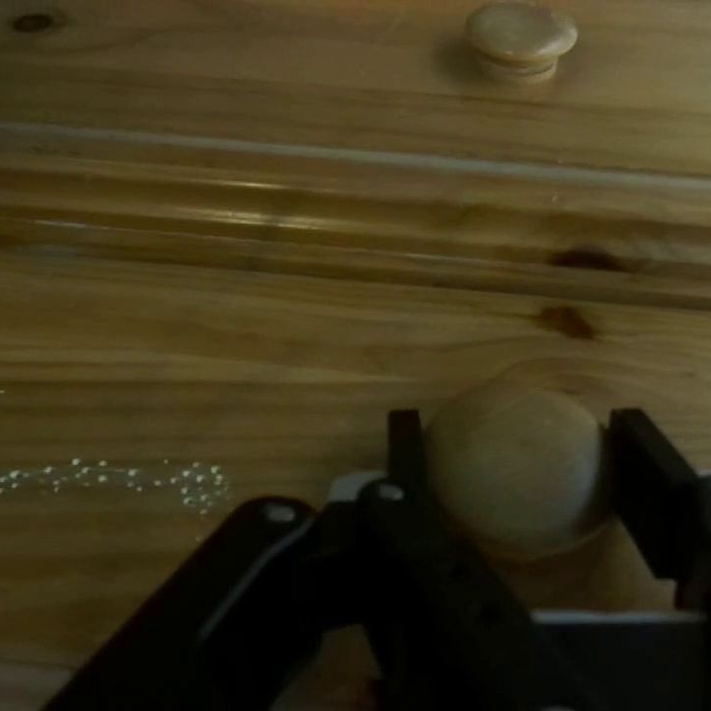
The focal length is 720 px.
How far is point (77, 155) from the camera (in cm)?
25.8
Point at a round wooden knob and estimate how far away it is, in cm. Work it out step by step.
Position in the image: (518, 36)
Opposite edges: (468, 42), (575, 42)
Size in the image = 575 - 468 = 107 px
True size ≈ 4.3 cm
Distance from the camera = focal length * true size / size in the image = 720 * 4.3 / 107 = 28.9 cm
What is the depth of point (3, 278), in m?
0.223
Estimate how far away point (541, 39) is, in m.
0.290
